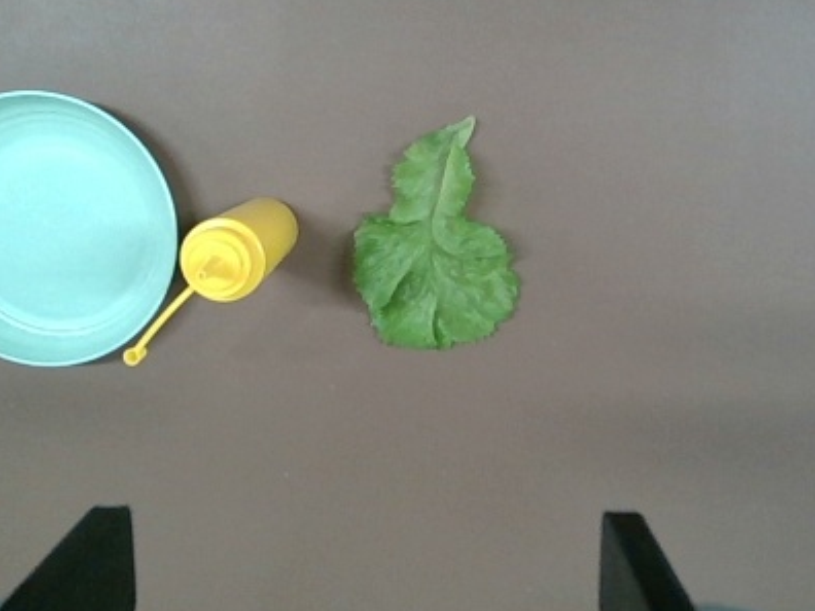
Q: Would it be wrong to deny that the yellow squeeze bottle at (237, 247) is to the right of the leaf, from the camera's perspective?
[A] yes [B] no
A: B
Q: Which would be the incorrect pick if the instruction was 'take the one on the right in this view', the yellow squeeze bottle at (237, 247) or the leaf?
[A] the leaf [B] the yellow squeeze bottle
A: B
